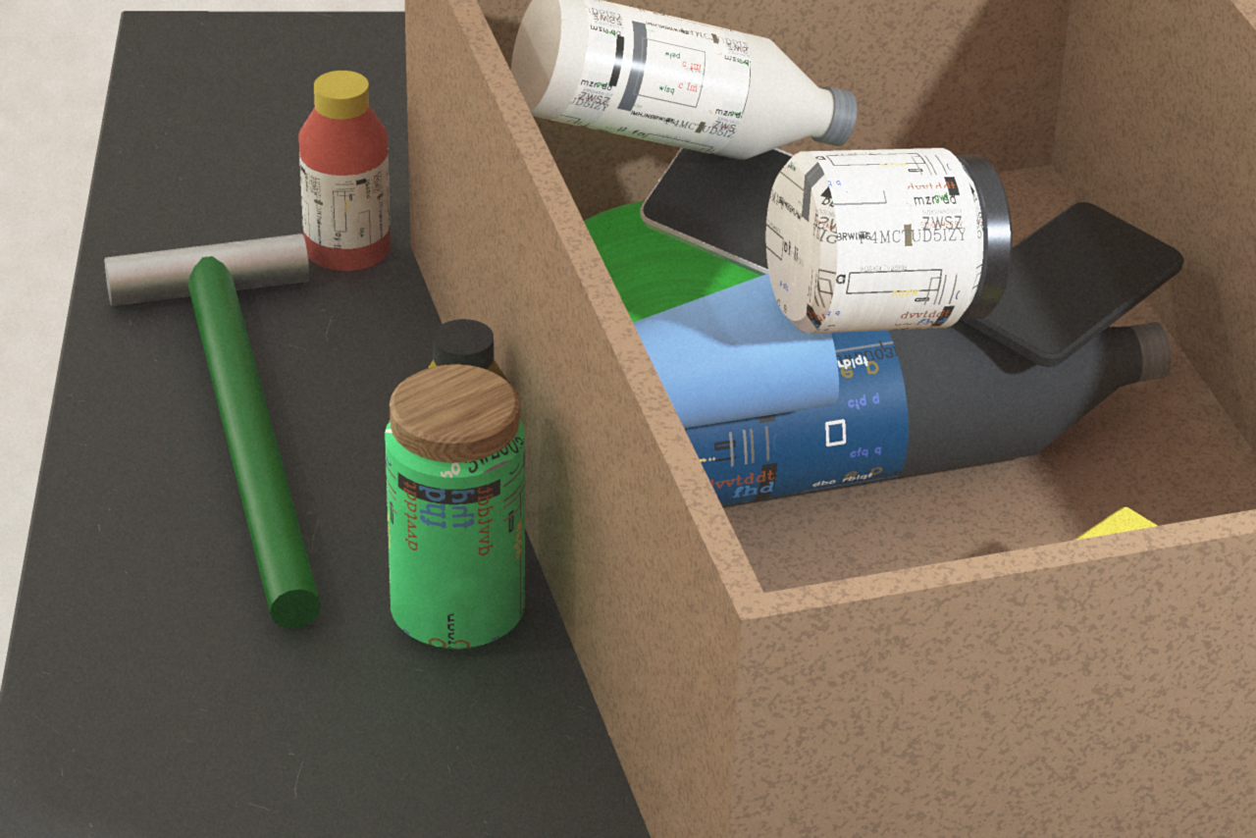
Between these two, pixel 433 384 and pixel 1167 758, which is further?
pixel 433 384

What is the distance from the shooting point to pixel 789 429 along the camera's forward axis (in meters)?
1.620

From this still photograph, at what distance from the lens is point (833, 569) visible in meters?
1.631

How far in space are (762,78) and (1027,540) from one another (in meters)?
0.275

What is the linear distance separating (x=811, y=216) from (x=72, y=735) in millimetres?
422

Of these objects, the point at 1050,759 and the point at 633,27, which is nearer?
the point at 1050,759

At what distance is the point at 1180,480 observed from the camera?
5.560 ft

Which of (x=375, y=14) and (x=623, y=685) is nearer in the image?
(x=623, y=685)

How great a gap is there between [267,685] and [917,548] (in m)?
0.337

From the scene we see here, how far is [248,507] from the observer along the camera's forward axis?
1.635m

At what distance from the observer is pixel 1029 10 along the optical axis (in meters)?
1.862

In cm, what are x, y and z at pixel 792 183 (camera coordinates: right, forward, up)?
(7.7, 151.8, 11.0)

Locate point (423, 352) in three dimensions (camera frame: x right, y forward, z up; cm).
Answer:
(-11.2, 177.6, 3.6)

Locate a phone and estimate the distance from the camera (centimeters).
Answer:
(1075, 283), 167.4 centimeters

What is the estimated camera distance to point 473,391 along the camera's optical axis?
1.531m

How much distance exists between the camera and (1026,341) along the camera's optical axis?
1.625 m

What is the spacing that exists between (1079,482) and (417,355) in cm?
36.5

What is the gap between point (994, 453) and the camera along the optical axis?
1.668 meters
